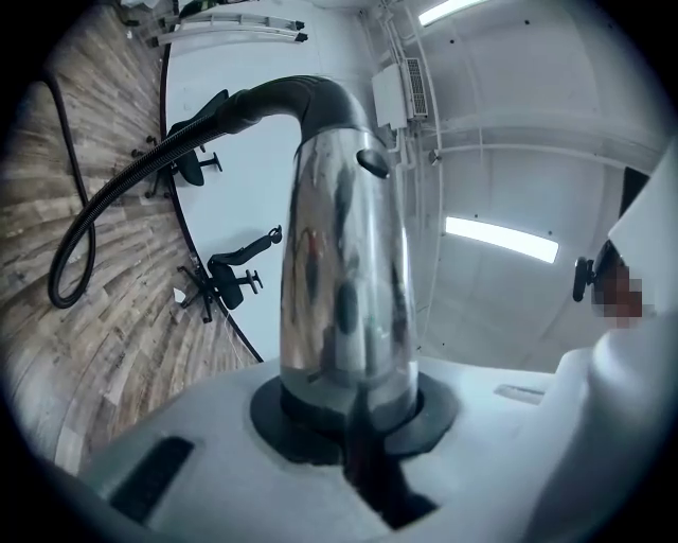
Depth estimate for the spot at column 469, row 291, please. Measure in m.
2.357 meters
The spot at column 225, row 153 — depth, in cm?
127.3 centimeters
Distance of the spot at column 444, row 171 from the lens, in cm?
187.4 centimeters
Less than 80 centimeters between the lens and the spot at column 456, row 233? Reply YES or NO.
NO
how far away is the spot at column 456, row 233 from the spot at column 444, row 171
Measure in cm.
110.0 centimeters
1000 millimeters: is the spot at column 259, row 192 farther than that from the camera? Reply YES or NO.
YES
